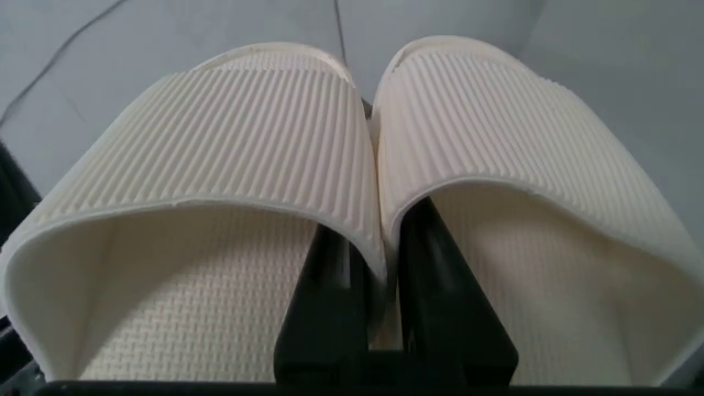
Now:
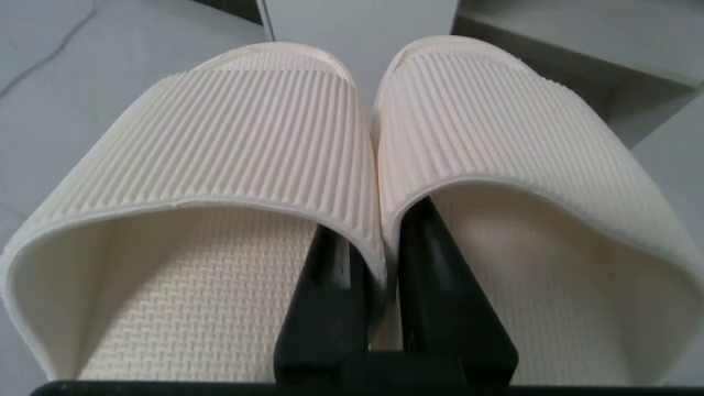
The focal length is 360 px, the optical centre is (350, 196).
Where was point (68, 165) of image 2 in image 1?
[146, 80]
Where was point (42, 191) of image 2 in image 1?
[120, 100]
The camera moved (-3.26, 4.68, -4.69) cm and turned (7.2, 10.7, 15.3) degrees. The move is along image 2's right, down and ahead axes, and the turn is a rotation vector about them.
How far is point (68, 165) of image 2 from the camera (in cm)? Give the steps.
In image 1: (146, 80)
Lens distortion: small
With the camera's turn undone = (146, 80) rotated by (-7.2, -10.7, -15.3) degrees = (31, 188)
Parallax in x = 31 - 68 = -37 px
Pixels from centre = 31 - 350 = -319 px
Depth = (focal length × move right - pixels from centre × move ahead) / parallax = (360 × (-3.26) - (-319) × (-4.69)) / (-37) = (-1173.6 - 1496.11) / (-37) = -2669.71 / (-37) = 72.2 cm
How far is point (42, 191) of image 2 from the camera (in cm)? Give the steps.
In image 1: (120, 100)
Lens distortion: small
With the camera's turn undone = (120, 100) rotated by (-7.2, -10.7, -15.3) degrees = (2, 218)
Parallax in x = 2 - 42 = -40 px
Pixels from centre = 2 - 350 = -348 px
Depth = (focal length × move right - pixels from centre × move ahead) / parallax = (360 × (-3.26) - (-348) × (-4.69)) / (-40) = (-1173.6 - 1632.12) / (-40) = -2805.72 / (-40) = 70.1 cm
